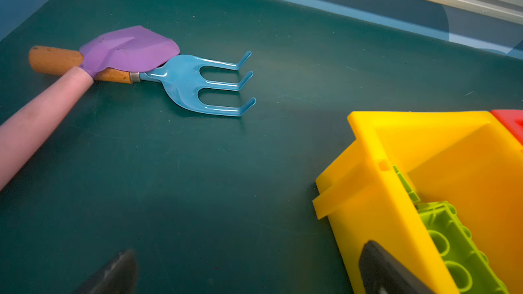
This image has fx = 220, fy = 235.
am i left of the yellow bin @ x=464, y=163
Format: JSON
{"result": true}
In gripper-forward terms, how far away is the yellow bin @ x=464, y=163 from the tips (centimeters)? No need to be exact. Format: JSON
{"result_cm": 7}
